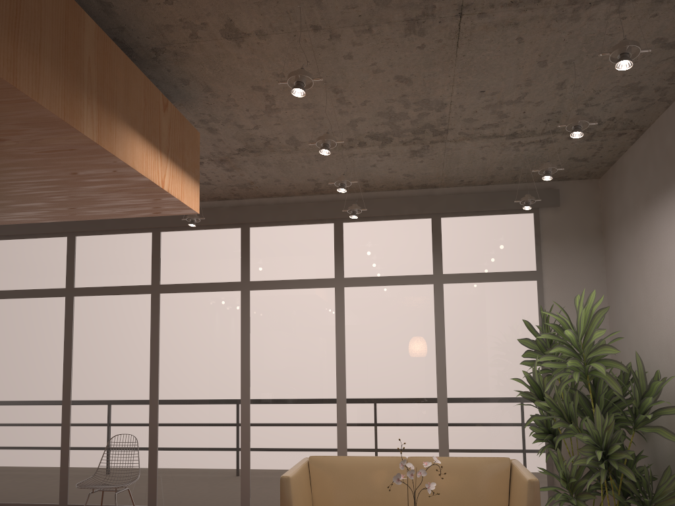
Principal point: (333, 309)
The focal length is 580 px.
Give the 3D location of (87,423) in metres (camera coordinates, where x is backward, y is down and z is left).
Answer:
(-6.36, 1.25, 2.69)

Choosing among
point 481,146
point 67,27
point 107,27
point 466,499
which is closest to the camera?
point 67,27

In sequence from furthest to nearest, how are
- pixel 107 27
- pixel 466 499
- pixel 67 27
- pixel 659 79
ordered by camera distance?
1. pixel 466 499
2. pixel 659 79
3. pixel 107 27
4. pixel 67 27

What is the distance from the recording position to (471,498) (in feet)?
14.7

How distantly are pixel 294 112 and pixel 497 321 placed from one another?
2.96 m

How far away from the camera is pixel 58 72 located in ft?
8.00

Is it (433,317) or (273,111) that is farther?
(433,317)

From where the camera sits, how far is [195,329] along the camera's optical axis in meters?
6.28

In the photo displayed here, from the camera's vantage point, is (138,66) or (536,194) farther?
(536,194)

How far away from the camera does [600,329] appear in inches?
156

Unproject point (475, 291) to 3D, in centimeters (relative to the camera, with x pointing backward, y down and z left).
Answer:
(-589, -18, -144)

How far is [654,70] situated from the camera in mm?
3671

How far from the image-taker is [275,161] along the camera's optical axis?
521cm

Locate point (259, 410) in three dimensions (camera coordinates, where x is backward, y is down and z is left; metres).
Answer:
(-6.09, 1.06, 0.77)

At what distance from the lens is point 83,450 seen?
6.34 meters

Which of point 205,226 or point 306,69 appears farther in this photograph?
point 205,226

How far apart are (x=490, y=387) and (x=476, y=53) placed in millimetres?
3348

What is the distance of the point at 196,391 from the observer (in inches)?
245

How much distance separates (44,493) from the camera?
6.36 metres

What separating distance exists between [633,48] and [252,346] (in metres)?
4.26

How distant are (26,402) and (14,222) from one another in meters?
3.11

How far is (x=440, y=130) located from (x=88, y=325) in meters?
4.33

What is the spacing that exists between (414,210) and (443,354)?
1511 millimetres
